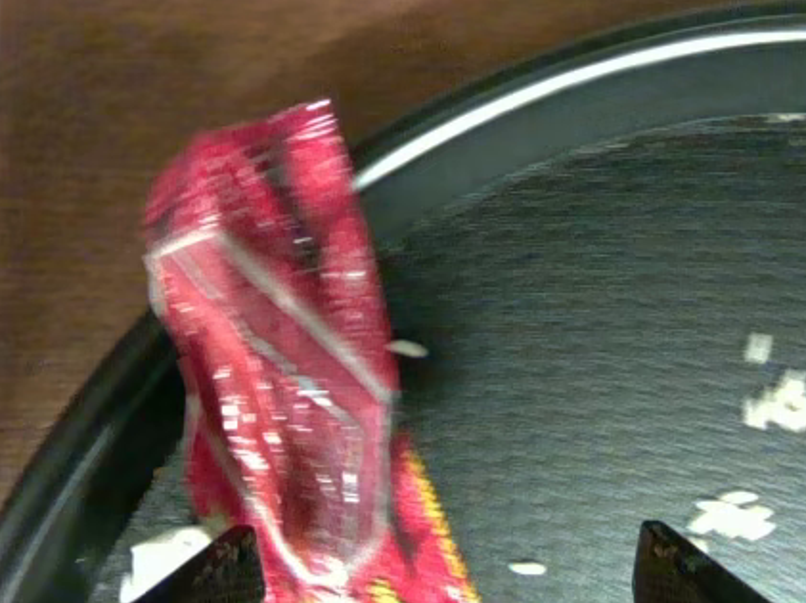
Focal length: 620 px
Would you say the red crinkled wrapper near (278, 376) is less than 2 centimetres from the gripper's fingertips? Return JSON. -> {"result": false}
